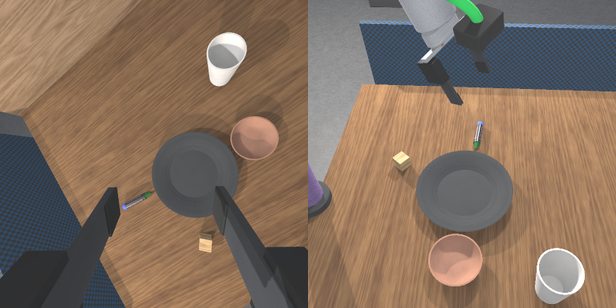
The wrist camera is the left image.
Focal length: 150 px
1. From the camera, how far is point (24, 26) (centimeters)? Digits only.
39.2
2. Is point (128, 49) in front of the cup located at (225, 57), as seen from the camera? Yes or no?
No
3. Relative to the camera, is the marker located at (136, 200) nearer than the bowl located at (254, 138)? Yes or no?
No
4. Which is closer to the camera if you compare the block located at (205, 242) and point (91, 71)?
block located at (205, 242)
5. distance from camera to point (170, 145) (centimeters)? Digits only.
40.8
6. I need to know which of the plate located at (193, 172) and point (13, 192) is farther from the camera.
point (13, 192)
